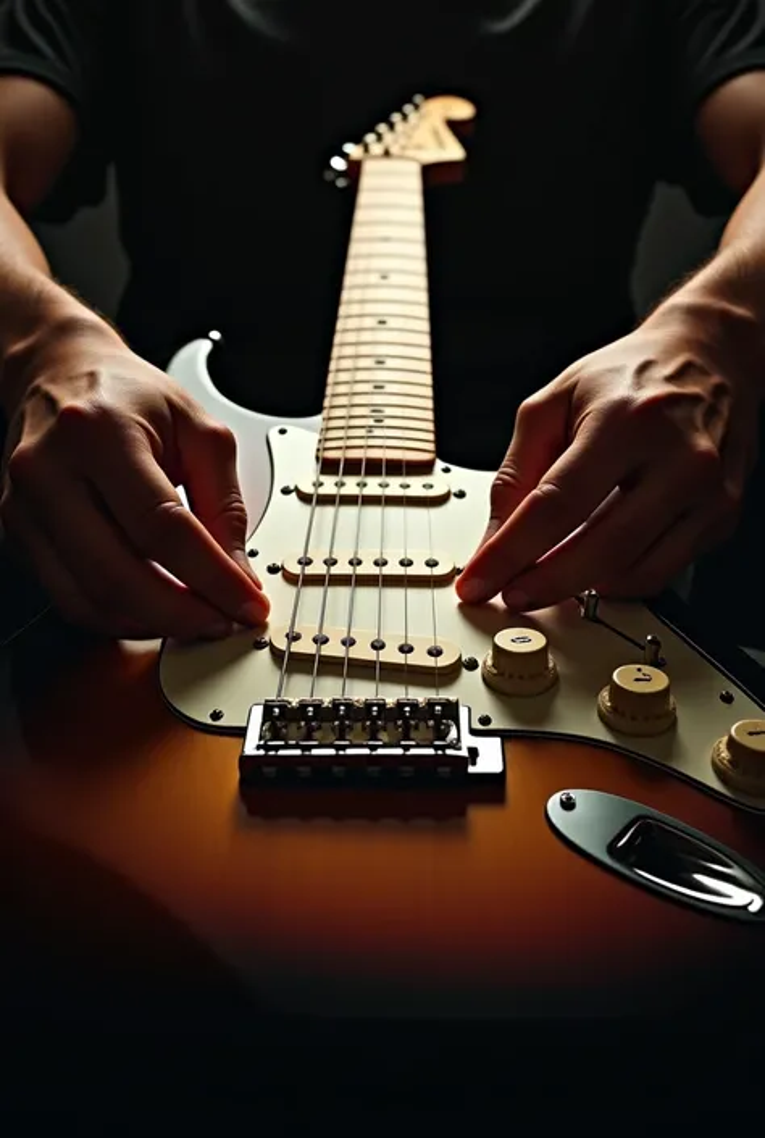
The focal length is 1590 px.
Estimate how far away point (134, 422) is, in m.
0.66
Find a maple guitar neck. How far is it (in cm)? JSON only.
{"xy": [381, 331], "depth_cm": 88.4}
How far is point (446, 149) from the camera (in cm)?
105.5
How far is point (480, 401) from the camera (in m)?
1.02
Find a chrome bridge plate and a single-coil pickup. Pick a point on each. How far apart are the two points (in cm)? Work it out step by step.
Chrome bridge plate: pixel (365, 743), depth ~ 59.3 cm
Single-coil pickup: pixel (367, 649), depth ~ 64.5 cm
Offset across the image ~ 3.2 cm
Depth offset = 64.5 - 59.3 = 5.2 cm
Straight-line distance = sqrt(offset across the image**2 + depth offset**2) = sqrt(3.2**2 + 5.2**2) = 6.1 cm
